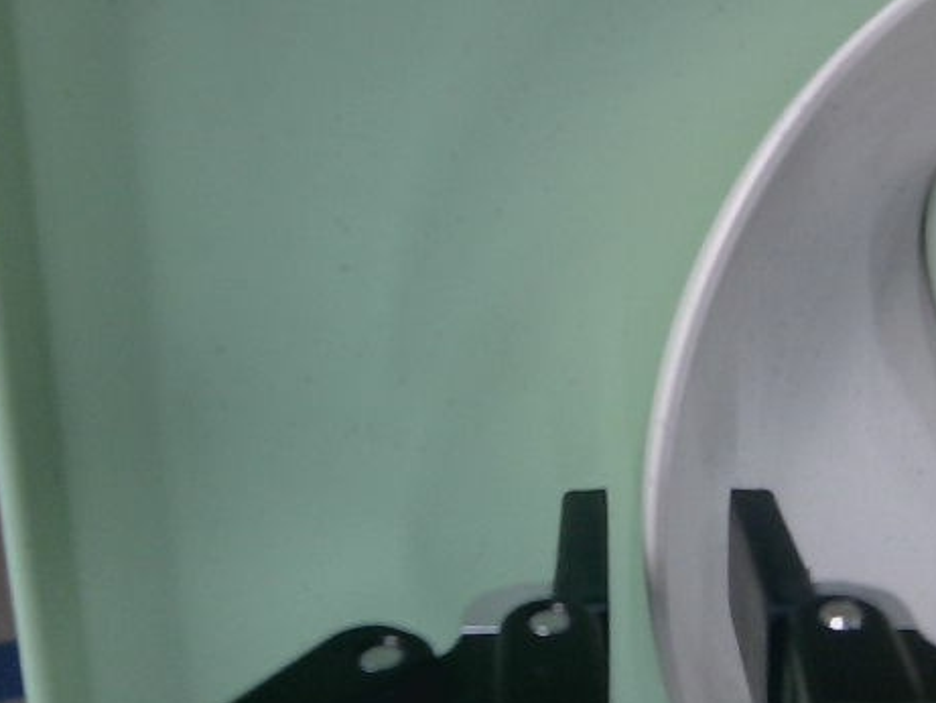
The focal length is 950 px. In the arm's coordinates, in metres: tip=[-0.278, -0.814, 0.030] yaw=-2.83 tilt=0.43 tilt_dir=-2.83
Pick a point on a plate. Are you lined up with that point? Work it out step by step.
Plate: at (807, 387)
Spot straight below the gripper: (674, 552)
Error right in the picture: about 0.030 m
Error up in the picture: about 0.024 m
Picture right, in the arm's axes = (cos(yaw), sin(yaw)) = (cos(-2.83), sin(-2.83)) = (-0.952, -0.307)
Picture up, in the arm's axes = (-sin(yaw), cos(yaw)) = (0.307, -0.952)
Move = error right * picture right + error up * picture up = 0.030 * (-0.952, -0.307) + 0.024 * (0.307, -0.952) = (-0.021, -0.032) m
Target = tip + move = (-0.278, -0.814) + (-0.021, -0.032) = (-0.299, -0.846) m
Distance to move = sqrt((-0.021)^2 + (-0.032)^2) = 0.038 m
Lined up (within 0.02 m)? 0.038 >= 0.02, so no
